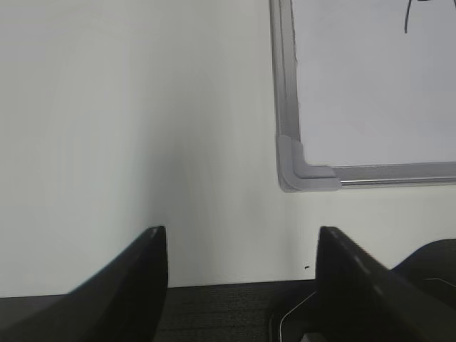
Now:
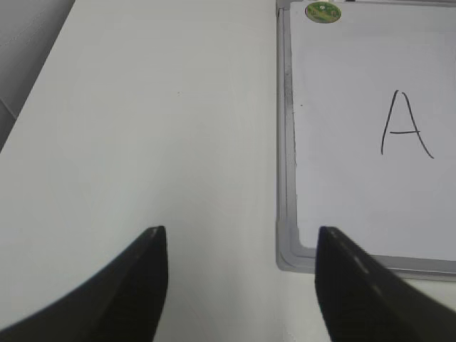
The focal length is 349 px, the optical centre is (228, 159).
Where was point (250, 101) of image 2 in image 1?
out of view
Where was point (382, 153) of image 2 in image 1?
[406, 31]
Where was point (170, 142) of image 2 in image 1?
[137, 48]
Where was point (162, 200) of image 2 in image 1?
[139, 127]
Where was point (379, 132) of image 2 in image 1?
[403, 1]
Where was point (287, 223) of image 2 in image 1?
[288, 139]
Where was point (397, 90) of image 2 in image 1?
out of view
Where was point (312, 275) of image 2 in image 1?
[319, 194]
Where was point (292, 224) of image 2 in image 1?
[294, 139]
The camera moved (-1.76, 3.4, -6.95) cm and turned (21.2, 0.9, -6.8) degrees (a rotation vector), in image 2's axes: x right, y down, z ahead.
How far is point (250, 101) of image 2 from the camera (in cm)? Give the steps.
Same point in image 1: out of view, so can't triangulate
Depth by eye ≈ 45.7 cm
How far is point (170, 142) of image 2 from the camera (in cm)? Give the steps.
Same point in image 1: (137, 48)
Lens distortion: small
Without the rotation = (137, 48) rotated by (-21.2, -0.9, 6.8) degrees = (141, 171)
Disparity in x = 141 - 170 = -29 px
Pixels from centre = 141 - 228 = -87 px
Depth = (focal length * move right - pixels from centre * move ahead) / disparity = (349 * (-1.76) - (-87) * (-6.95)) / (-29) = (-614.24 - 604.65) / (-29) = -1218.89 / (-29) = 42.0 cm
